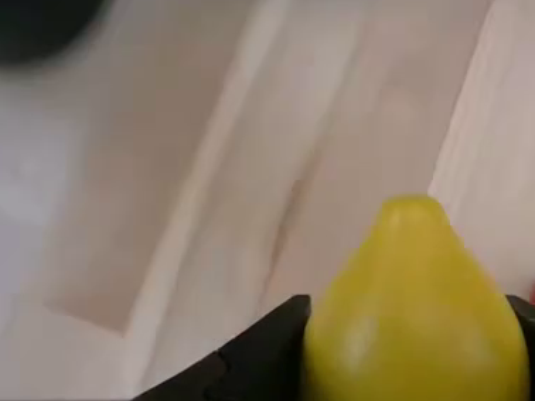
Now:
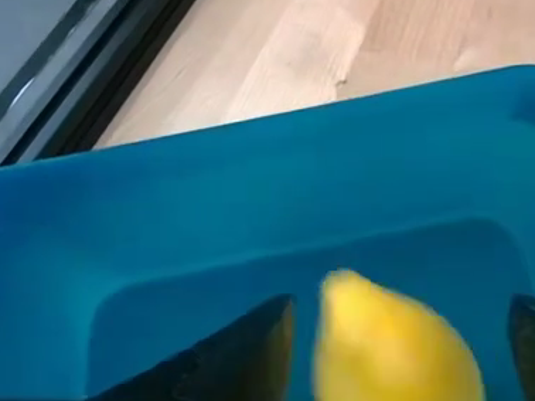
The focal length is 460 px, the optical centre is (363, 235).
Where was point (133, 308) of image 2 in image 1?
out of view
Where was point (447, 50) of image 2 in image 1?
out of view
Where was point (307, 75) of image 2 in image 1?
out of view
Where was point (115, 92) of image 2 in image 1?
out of view
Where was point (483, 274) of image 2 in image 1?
out of view
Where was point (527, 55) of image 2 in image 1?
out of view
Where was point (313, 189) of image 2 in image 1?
out of view
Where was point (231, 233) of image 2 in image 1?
out of view
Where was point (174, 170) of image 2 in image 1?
out of view
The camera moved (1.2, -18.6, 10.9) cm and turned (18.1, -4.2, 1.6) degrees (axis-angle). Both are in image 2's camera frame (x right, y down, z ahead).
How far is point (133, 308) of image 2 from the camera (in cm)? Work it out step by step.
Same point in image 1: out of view, so can't triangulate
Depth by eye ≈ 17.0 cm
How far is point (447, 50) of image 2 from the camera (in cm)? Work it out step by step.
Same point in image 1: out of view, so can't triangulate
Depth by eye ≈ 21.5 cm
